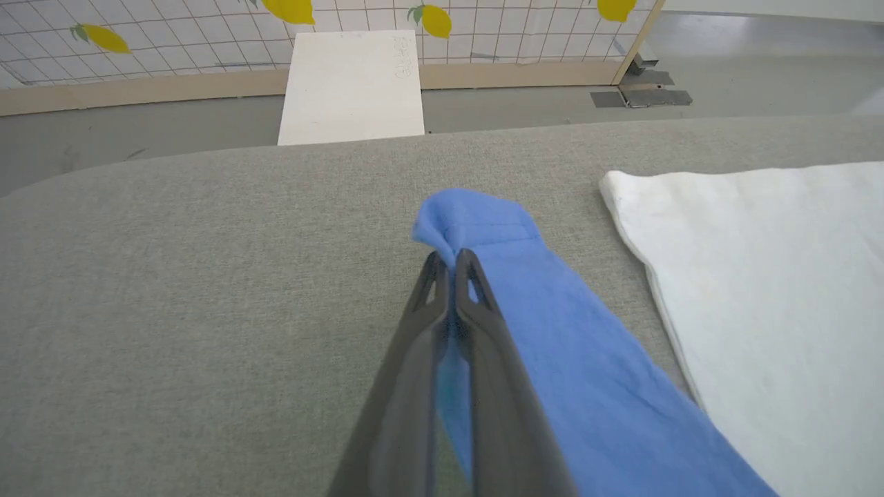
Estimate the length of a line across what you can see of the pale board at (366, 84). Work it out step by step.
Real span ≈ 22.6 cm
Opposite edges: (285, 89), (420, 82)
Span in pixels = √((420 − 285)² + (89 − 82)²) = 135 px
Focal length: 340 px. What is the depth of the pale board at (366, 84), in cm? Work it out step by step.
Depth = focal length × real span ÷ span in pixels = 340 × 22.6 ÷ 135 = 56.9 cm
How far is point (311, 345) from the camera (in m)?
0.16
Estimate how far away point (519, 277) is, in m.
0.17
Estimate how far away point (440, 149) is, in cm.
23.6
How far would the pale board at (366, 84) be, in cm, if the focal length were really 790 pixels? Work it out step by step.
Depth = focal length × real span ÷ span in pixels = 790 × 22.6 ÷ 135 = 132.3 cm
